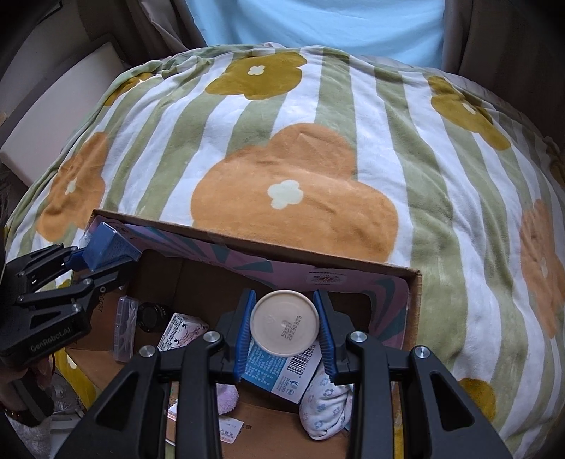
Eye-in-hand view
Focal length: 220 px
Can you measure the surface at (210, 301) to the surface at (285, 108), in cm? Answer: 34.0
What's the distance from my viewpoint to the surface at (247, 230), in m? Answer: 0.249
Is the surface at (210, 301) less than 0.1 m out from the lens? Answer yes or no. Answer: No
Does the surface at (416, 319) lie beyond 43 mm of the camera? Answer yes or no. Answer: Yes
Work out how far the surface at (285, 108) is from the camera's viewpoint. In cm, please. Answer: 34.3
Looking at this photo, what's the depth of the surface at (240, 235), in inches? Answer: 9.7
